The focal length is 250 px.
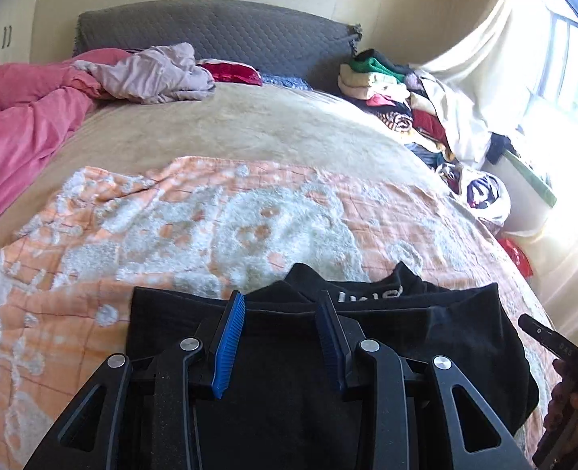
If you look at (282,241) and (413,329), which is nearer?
(413,329)

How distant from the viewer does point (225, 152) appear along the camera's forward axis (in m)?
0.448

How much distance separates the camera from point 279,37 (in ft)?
4.314

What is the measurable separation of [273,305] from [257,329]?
2.9 centimetres

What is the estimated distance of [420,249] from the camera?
351mm

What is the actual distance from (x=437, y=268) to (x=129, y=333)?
15.24 inches

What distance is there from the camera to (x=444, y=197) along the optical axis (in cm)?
55.8

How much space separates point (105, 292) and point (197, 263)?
9.4 cm

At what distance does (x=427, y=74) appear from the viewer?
1285mm

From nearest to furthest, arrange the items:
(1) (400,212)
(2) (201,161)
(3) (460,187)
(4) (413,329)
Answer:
1. (4) (413,329)
2. (2) (201,161)
3. (1) (400,212)
4. (3) (460,187)

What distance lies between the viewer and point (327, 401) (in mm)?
148

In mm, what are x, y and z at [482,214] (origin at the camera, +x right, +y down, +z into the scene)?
(1108, -122, 1092)

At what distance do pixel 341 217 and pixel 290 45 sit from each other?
1.630 m

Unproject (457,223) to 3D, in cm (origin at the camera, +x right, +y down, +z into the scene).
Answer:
(38.1, -2.8, 46.6)

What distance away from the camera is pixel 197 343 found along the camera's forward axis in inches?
2.92

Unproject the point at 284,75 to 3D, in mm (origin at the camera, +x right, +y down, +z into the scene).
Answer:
(-18, -1113, 1475)

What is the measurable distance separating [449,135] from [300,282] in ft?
5.488

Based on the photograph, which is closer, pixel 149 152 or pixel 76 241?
pixel 76 241

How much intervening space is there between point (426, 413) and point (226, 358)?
71mm

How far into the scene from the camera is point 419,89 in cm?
127.2

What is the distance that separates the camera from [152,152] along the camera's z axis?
0.401 metres

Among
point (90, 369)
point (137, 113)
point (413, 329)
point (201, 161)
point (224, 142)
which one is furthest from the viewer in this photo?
point (137, 113)

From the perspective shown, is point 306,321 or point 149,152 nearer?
point 306,321
